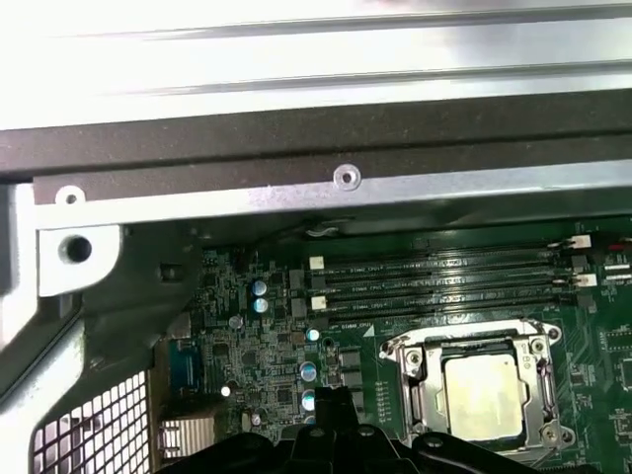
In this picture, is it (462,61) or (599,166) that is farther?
(462,61)

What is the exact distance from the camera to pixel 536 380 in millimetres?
208

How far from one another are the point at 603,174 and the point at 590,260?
159 millimetres

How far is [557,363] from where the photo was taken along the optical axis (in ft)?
0.709

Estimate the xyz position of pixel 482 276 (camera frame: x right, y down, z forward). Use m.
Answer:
(0.093, 0.019, 0.218)

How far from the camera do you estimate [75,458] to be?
0.394 ft

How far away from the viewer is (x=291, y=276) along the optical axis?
0.210m

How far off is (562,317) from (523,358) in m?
0.035

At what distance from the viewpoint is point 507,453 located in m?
0.206

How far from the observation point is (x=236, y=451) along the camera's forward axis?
9.9cm

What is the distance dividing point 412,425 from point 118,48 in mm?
287

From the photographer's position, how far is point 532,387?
0.681ft

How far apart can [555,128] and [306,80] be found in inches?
7.93

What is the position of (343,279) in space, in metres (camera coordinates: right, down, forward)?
(0.015, 0.021, 0.215)

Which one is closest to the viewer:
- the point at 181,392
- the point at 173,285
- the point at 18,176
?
the point at 18,176

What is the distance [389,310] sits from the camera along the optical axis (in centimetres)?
21.6

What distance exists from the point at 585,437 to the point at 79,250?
0.260 metres

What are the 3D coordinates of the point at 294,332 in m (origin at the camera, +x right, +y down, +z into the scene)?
(-0.012, 0.049, 0.211)

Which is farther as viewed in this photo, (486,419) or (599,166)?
(486,419)

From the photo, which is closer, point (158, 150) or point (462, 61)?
point (158, 150)

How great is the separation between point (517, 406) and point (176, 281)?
186 mm

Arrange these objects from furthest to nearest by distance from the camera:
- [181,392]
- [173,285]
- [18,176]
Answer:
1. [181,392]
2. [173,285]
3. [18,176]

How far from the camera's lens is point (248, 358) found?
211mm
